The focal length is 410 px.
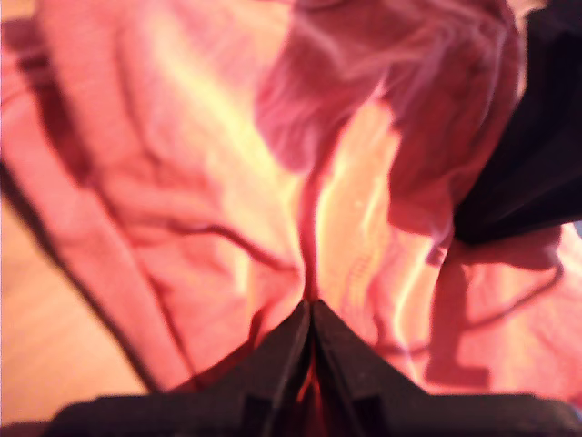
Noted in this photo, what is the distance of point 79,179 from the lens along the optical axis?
11.0 centimetres

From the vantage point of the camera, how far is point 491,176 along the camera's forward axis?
15.8 centimetres

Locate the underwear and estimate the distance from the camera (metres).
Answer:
(183, 182), 0.117 metres

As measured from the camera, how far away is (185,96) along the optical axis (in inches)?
4.85

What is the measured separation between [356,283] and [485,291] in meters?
0.06

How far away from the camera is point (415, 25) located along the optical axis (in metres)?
0.18

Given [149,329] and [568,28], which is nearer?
[149,329]

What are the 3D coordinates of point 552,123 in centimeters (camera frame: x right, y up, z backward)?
(8.6, 3.5, -14.1)

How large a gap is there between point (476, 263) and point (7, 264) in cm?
15.3

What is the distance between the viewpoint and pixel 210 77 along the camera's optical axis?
132 millimetres

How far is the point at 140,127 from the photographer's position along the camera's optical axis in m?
0.12

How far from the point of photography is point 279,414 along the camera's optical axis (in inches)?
3.14

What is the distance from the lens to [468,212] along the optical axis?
6.46 inches

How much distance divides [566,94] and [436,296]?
0.08m

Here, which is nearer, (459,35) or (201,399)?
(201,399)

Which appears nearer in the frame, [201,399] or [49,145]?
[201,399]

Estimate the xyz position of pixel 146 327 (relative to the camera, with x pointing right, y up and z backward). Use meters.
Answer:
(-0.039, -0.026, -0.105)

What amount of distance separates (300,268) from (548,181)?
0.09 meters
